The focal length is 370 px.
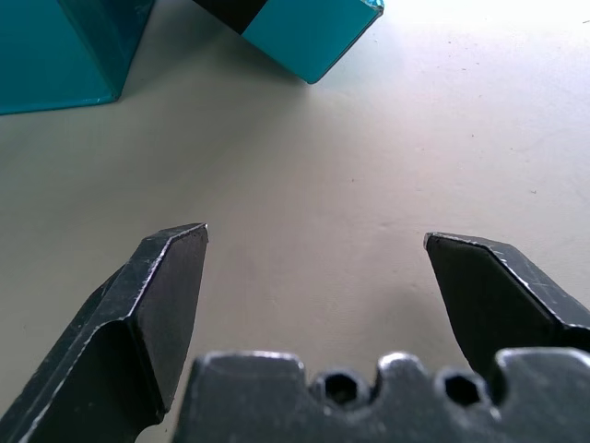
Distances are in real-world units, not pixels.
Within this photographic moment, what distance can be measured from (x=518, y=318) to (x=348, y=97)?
0.124m

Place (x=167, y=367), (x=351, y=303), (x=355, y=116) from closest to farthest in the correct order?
1. (x=167, y=367)
2. (x=351, y=303)
3. (x=355, y=116)

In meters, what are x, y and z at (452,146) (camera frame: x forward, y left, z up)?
(0.146, -0.065, 0.030)

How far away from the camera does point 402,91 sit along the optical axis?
0.165m

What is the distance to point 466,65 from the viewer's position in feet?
0.571

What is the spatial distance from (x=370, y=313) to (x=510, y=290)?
46 millimetres

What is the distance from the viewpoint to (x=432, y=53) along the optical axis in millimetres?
181

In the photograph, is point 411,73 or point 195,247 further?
point 411,73

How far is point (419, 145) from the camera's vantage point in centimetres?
14.7

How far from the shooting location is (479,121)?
6.01 inches

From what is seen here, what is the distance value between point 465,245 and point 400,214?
0.047 meters

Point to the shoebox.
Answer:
(56, 46)

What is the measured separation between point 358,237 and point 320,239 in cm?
1.3

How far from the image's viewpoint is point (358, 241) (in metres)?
0.123

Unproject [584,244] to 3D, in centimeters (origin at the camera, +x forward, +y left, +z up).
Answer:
(11.7, -9.6, -0.8)

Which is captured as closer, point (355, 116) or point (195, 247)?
point (195, 247)

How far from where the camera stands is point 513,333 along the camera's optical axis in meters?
0.067

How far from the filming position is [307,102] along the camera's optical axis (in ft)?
0.533
